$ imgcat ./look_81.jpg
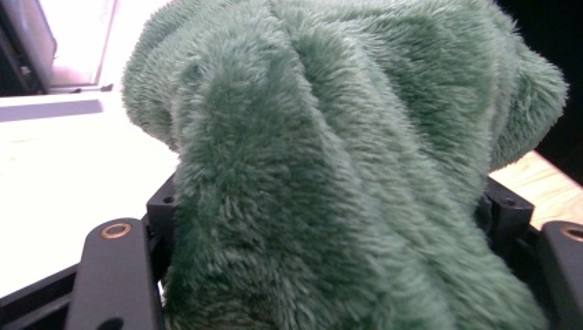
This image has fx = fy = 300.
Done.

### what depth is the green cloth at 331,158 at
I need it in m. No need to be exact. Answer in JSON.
{"answer_m": 0.06}

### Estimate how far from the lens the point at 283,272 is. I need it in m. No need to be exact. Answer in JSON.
{"answer_m": 0.06}

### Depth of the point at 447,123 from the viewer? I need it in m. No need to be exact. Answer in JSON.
{"answer_m": 0.07}

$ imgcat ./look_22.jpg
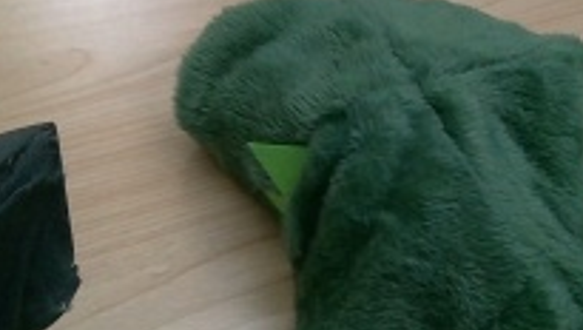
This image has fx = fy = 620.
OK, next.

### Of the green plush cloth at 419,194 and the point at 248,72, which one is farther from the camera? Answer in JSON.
{"answer": "point at 248,72"}

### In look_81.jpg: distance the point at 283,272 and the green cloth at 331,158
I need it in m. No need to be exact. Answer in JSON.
{"answer_m": 0.03}

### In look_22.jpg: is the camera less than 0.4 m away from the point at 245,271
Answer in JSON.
{"answer": true}

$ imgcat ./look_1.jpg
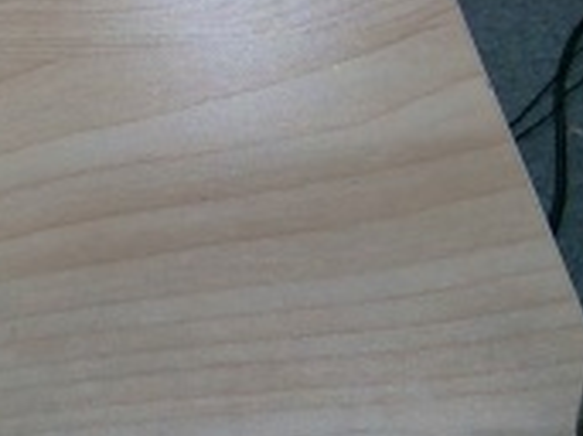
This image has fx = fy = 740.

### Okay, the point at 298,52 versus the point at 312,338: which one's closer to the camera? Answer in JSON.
{"answer": "point at 312,338"}

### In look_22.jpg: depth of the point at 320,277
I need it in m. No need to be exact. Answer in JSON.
{"answer_m": 0.16}

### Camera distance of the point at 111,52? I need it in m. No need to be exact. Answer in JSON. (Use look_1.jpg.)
{"answer_m": 0.16}

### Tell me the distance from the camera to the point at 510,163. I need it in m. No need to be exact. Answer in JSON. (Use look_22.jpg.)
{"answer_m": 0.16}

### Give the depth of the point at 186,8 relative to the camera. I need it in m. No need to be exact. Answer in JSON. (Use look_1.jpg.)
{"answer_m": 0.17}

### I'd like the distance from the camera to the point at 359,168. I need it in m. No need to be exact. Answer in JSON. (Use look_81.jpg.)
{"answer_m": 0.06}

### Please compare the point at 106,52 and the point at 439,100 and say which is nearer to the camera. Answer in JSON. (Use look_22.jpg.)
{"answer": "point at 439,100"}

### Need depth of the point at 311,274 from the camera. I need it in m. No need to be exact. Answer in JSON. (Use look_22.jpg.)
{"answer_m": 0.16}

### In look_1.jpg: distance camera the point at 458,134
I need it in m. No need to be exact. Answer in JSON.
{"answer_m": 0.15}

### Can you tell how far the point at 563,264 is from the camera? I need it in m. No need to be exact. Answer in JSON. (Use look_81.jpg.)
{"answer_m": 0.06}

